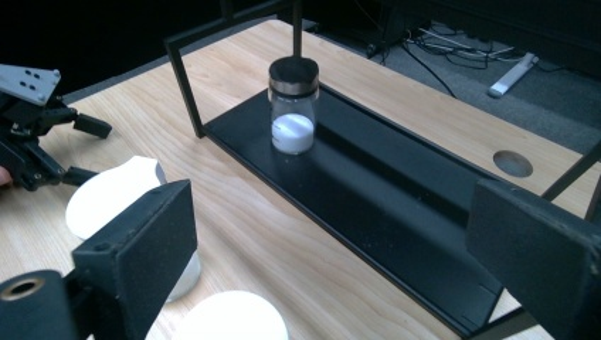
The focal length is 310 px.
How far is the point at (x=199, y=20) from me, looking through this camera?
155.4cm
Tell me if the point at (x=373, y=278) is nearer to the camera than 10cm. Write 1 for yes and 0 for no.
0
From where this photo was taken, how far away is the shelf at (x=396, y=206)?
34.5cm
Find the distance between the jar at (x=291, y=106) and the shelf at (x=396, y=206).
16.1cm
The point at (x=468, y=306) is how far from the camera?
27.5cm
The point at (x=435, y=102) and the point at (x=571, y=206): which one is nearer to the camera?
the point at (x=571, y=206)
